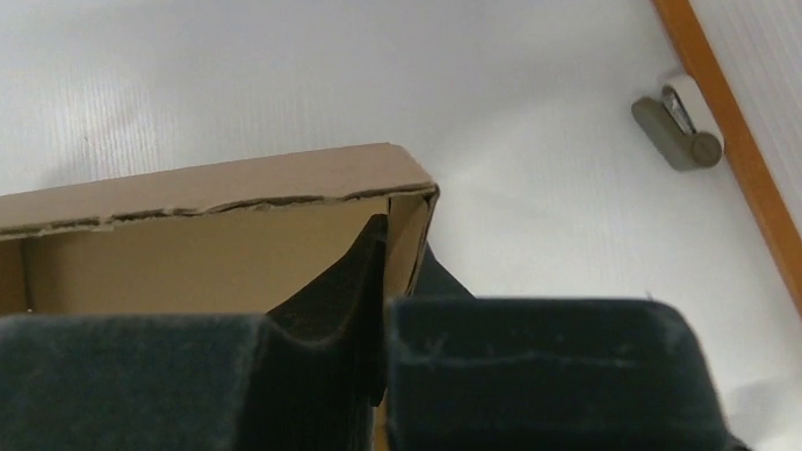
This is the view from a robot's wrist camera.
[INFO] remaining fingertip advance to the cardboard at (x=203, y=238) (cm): 9.8
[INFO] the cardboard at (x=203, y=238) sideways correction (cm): left: 13.6
